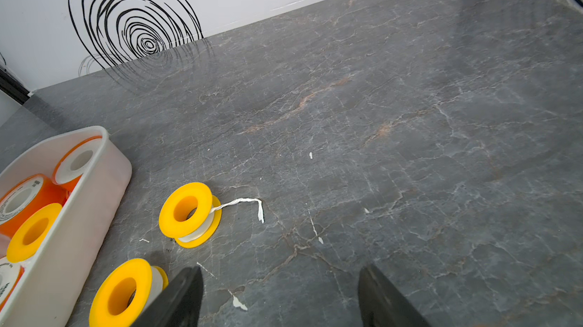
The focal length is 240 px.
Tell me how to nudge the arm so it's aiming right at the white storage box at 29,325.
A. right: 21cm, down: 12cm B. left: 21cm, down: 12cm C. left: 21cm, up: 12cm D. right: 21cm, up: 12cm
B
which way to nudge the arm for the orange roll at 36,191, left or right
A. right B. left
B
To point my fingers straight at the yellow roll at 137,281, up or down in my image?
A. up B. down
B
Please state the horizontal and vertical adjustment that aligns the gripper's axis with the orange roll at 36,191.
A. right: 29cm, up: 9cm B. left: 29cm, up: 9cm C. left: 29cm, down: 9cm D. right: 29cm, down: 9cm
C
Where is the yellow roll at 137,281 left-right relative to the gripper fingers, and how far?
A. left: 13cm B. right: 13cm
A
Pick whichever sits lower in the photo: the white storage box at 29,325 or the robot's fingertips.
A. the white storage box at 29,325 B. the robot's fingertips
A
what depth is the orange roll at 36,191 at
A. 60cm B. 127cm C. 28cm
C
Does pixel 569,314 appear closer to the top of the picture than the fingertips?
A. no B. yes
A
